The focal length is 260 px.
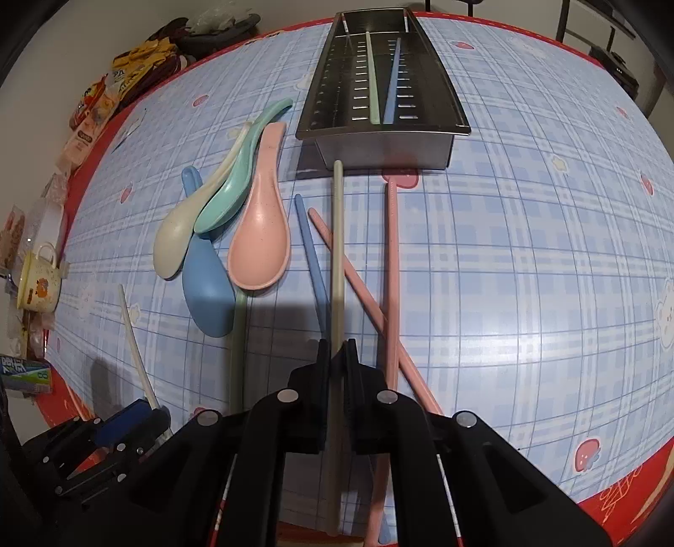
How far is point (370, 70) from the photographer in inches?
7.56

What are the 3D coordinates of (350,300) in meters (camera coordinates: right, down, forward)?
(0.008, 0.011, 0.140)

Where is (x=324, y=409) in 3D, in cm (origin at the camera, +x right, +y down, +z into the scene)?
(-0.3, 4.2, 7.8)

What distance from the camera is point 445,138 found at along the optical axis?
12.0 centimetres

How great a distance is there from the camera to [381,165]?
6.07 inches

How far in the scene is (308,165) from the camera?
173 millimetres

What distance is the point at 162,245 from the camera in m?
0.161

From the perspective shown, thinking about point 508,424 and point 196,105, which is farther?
point 196,105

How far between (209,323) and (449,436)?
14.3 cm

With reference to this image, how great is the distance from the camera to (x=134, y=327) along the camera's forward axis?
0.572ft

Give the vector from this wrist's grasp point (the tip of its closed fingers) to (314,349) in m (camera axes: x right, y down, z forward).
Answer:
(-0.013, 0.002, 0.008)

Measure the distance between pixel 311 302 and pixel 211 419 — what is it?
0.089m

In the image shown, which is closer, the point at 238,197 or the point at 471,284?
the point at 471,284

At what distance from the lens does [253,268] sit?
13.7 centimetres

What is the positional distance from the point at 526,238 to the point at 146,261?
296 mm

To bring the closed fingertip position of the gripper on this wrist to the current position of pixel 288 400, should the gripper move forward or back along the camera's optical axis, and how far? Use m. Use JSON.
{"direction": "back", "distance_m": 0.053}

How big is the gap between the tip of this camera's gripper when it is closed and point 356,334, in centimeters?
1.4

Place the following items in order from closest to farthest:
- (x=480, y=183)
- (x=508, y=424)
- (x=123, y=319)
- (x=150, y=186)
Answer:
(x=508, y=424) < (x=480, y=183) < (x=123, y=319) < (x=150, y=186)

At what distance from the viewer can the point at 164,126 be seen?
26.6cm

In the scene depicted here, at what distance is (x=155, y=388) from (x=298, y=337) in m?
0.132

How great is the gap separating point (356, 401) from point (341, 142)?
0.435 ft

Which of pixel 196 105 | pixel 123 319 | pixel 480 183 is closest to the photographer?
pixel 480 183

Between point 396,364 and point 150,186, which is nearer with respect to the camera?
point 396,364

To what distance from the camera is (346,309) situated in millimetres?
139

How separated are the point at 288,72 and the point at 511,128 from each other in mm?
246

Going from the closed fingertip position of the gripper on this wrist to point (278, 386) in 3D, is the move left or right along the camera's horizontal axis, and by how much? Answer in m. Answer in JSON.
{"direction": "left", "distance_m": 0.034}

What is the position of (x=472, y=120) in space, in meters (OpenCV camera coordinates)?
(0.108, -0.127, 0.156)
